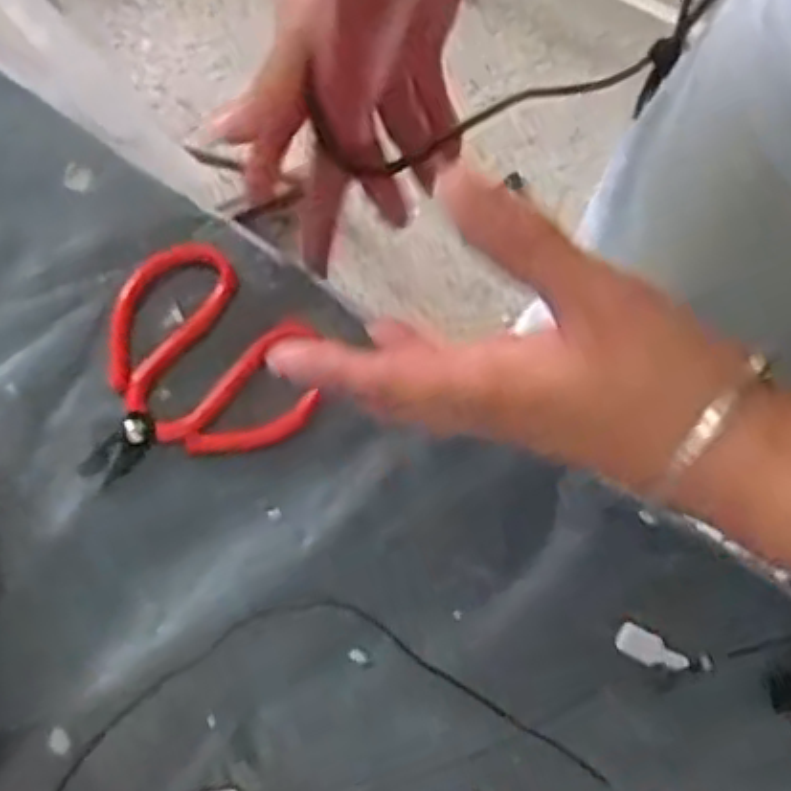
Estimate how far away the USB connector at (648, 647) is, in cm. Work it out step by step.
Endpoints: (616, 632), (689, 670)
Physical span ≈ 3.6 cm
Apparent span = sqrt((689 - 616)^2 + (670 - 632)^2) = 82 px
Focal length ≈ 1070 px
Depth = focal length * physical span / apparent span = 1070 * 3.6 / 82 = 47.0 cm
